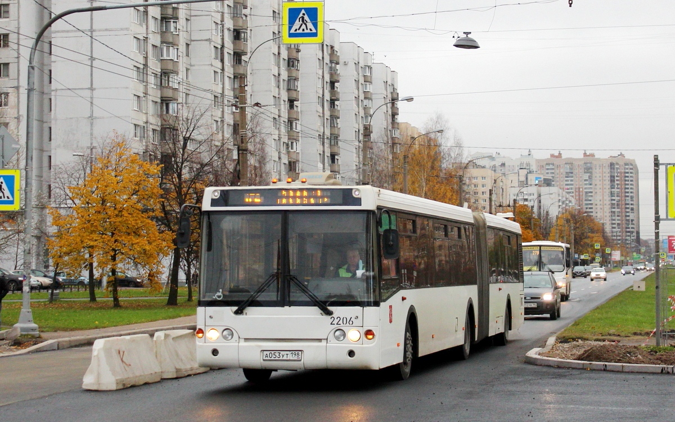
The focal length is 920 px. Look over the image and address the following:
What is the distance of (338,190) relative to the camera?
37.8 ft

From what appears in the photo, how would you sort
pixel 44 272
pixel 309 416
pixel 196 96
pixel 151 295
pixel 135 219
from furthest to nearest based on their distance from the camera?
pixel 196 96
pixel 44 272
pixel 151 295
pixel 135 219
pixel 309 416

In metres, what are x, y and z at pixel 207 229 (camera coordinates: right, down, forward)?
(-1.64, 0.24, 11.62)

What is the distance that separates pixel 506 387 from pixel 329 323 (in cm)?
252

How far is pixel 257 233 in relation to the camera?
11484 mm

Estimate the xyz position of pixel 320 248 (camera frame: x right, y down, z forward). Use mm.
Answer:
(-209, 463, 11273)

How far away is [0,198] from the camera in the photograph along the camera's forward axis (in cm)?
1939

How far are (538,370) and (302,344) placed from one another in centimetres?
454

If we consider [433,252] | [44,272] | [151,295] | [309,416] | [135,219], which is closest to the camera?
[309,416]

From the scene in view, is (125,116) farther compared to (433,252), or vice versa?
(125,116)

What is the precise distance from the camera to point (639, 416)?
9258 millimetres

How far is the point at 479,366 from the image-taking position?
48.8ft

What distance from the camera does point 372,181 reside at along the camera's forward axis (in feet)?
249

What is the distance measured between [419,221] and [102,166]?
81.0 ft

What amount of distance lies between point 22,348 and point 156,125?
52438 millimetres

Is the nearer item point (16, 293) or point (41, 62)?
point (16, 293)

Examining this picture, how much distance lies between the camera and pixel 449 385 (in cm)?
1212

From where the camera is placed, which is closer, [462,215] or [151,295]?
[462,215]

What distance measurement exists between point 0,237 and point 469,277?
43058 millimetres

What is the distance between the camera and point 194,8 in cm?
7569

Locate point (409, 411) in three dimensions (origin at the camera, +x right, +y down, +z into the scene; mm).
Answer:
(753, 2089, 9633)

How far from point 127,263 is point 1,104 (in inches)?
1520

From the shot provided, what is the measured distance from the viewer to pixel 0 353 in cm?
1811
